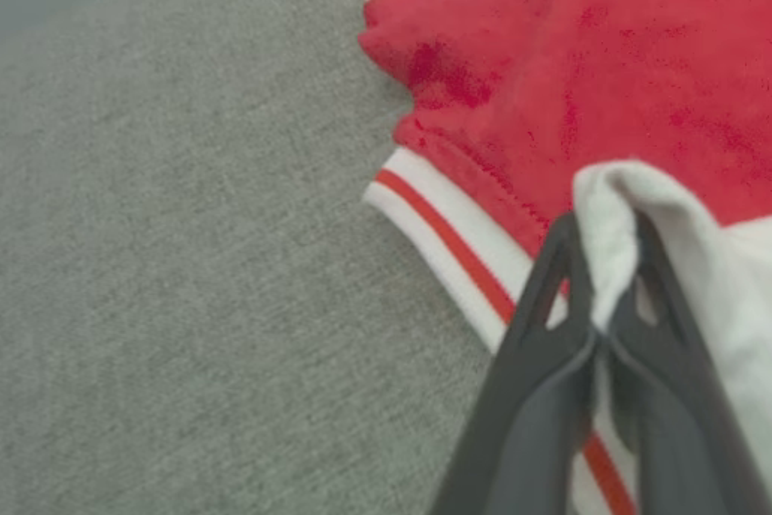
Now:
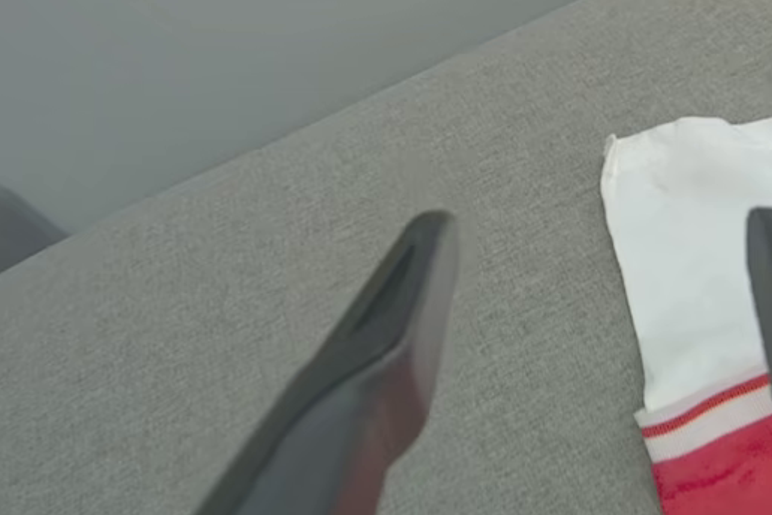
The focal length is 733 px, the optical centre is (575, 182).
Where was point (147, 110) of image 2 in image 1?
[16, 28]
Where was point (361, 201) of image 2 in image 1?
[168, 15]
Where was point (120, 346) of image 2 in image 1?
out of view
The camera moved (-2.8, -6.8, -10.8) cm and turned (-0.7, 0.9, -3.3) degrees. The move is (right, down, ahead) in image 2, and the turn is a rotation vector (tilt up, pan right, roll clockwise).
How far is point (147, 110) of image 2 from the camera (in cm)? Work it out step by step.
Same point in image 1: (16, 28)
Lens distortion: too large to triangulate
Depth ≈ 55.7 cm
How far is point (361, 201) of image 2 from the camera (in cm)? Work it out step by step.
Same point in image 1: (168, 15)
Lens distortion: small
Corrected for the turn = (168, 15) rotated by (0.7, -0.9, 3.3) degrees = (162, -20)
Disparity in y = -20 - 201 = -221 px
Pixels from centre = -20 - 182 = -202 px
Depth = (focal length · move down - pixels from centre · move ahead) / disparity = (733 · (-6.8) - (-202) · (-10.8)) / (-221) = (-4984.4 - 2181.6) / (-221) = -7166 / (-221) = 32.4 cm
